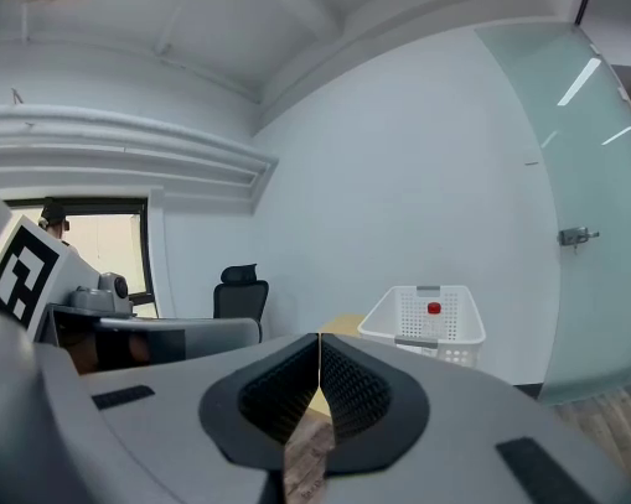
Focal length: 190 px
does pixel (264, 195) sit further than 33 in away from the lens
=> Yep.
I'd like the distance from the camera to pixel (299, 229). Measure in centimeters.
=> Around 157.4 cm.
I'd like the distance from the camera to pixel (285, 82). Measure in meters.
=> Around 1.613 m.
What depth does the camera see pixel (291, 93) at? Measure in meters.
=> Around 1.575 m.
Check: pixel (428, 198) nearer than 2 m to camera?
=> Yep.
